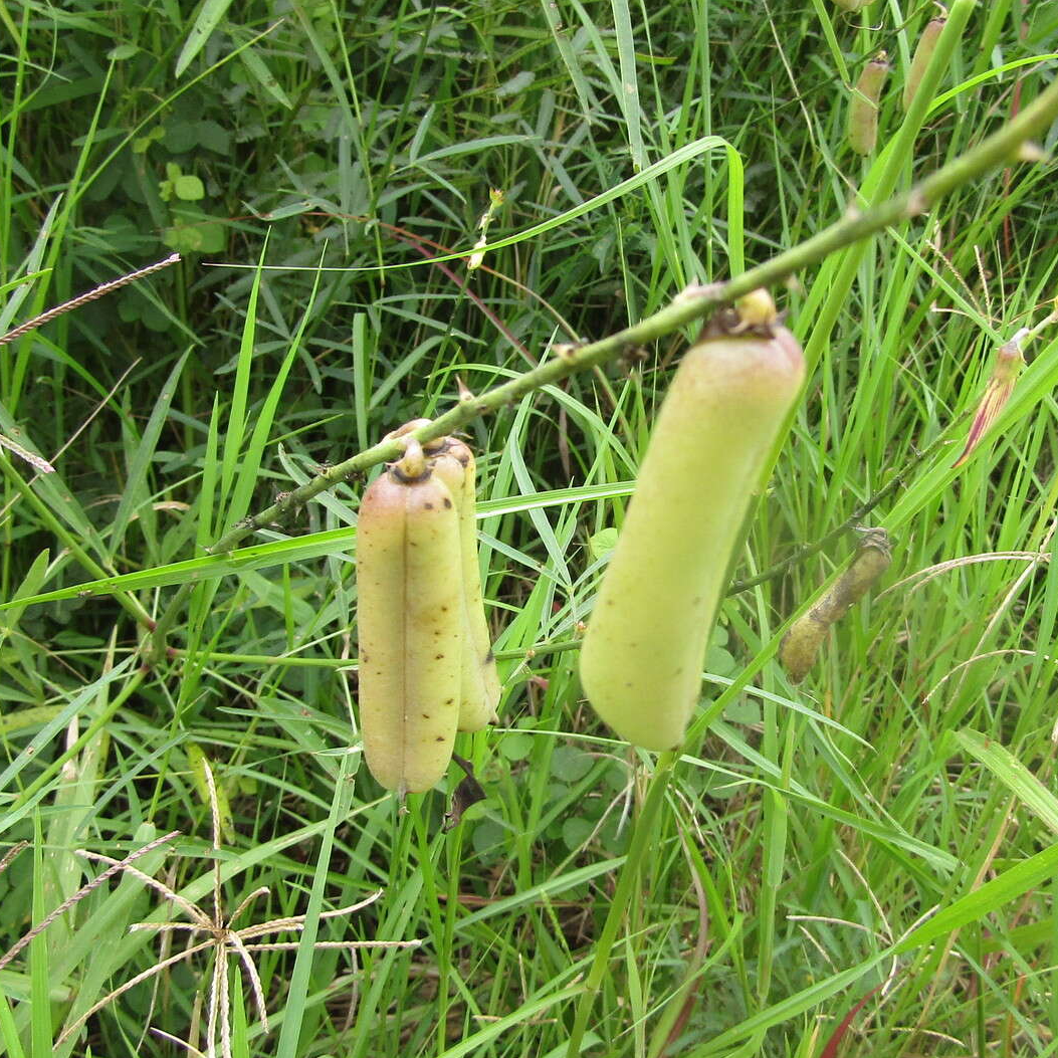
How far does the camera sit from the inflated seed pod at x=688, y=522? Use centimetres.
19.6
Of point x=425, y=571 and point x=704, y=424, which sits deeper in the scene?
point x=425, y=571
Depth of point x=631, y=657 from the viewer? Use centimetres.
20.6
